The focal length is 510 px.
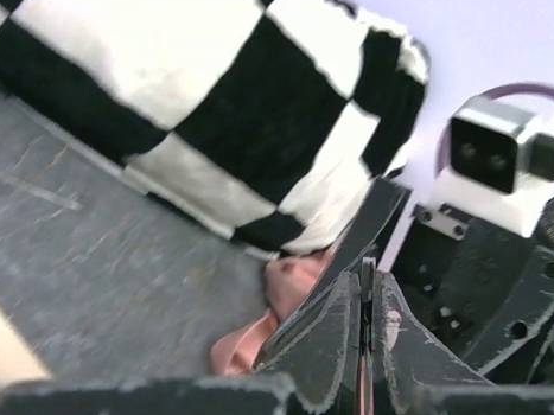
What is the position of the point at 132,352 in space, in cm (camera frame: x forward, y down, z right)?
(44.1, 11.8, -11.5)

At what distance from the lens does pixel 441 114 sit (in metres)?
0.743

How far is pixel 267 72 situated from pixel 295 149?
0.294ft

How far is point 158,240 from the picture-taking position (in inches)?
21.97

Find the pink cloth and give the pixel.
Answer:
(261, 333)

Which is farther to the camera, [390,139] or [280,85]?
[390,139]

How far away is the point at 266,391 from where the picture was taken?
35 mm

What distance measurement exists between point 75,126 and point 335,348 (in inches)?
19.23

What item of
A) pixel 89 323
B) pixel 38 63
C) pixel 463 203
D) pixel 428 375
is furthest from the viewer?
pixel 38 63

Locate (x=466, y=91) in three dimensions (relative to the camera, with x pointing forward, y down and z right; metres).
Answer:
(0.725, -0.172, 0.279)

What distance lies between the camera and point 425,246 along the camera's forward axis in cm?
27.6

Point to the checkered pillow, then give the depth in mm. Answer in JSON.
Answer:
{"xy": [220, 88], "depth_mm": 504}

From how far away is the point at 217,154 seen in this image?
0.539m

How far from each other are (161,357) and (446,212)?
29.4 centimetres

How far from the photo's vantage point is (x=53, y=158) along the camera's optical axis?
51.6cm

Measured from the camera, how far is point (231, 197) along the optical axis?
581 millimetres

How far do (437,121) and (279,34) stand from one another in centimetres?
33.0

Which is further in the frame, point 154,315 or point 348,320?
point 154,315

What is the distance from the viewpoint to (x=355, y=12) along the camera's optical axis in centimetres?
66.0
